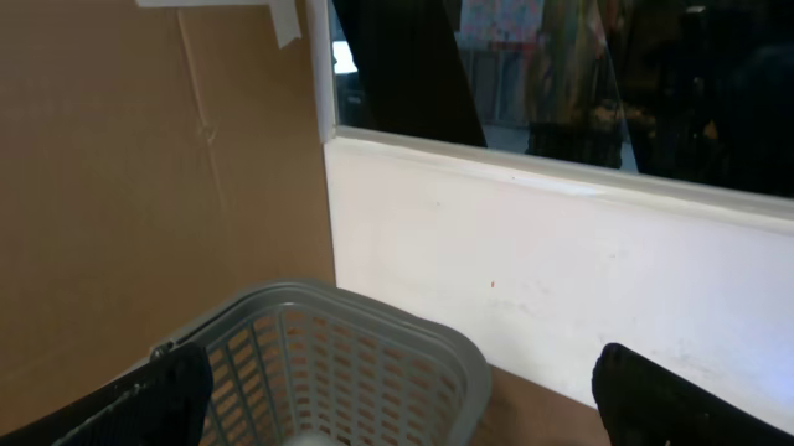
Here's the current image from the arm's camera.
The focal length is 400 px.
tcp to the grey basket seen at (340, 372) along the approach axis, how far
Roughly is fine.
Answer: 0.30 meters
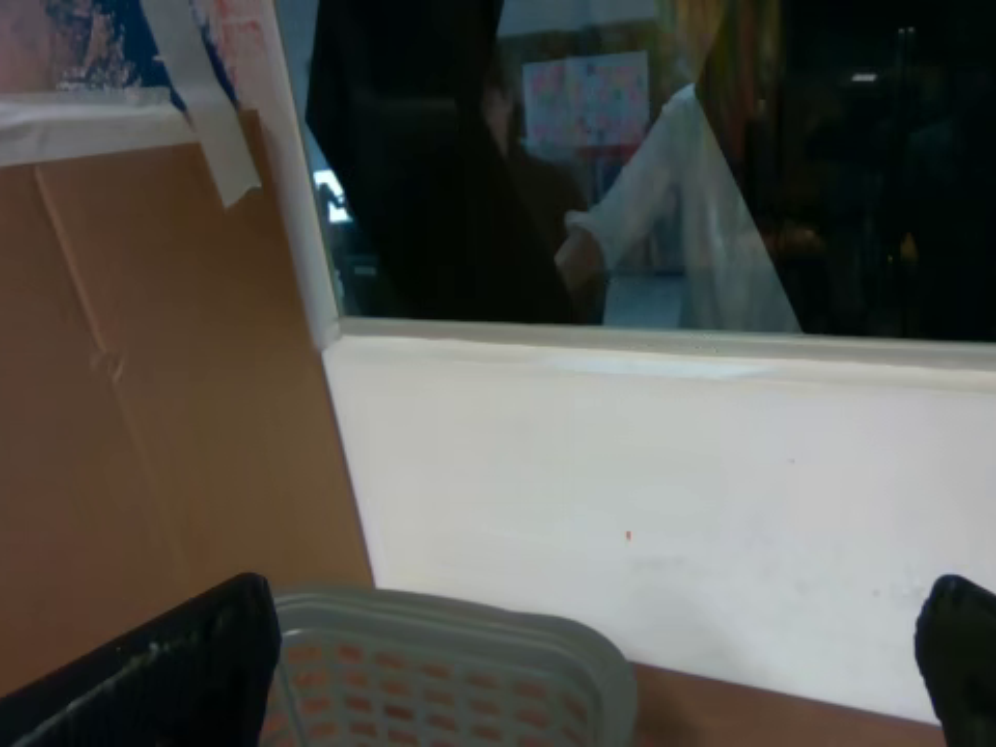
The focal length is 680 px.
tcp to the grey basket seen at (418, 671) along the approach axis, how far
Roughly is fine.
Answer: 0.25 meters
